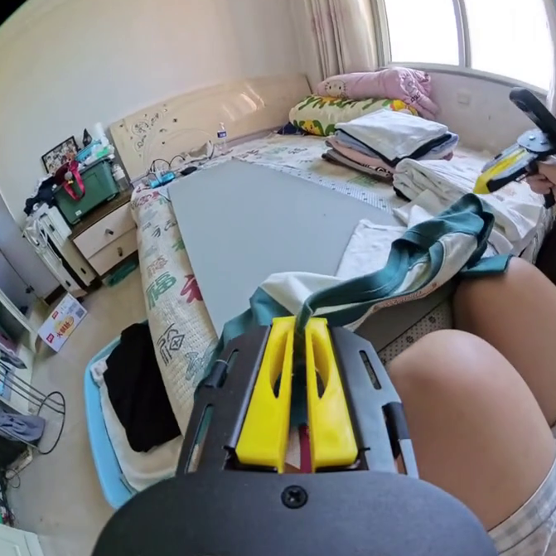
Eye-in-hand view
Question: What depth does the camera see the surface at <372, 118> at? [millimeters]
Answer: 775

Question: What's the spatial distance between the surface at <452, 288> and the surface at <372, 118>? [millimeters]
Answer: 829

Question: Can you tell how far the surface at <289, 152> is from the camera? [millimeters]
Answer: 1240

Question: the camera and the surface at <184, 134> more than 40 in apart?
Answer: yes

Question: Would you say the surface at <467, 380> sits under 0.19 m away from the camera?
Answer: yes

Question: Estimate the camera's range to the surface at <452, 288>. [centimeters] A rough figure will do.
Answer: 29

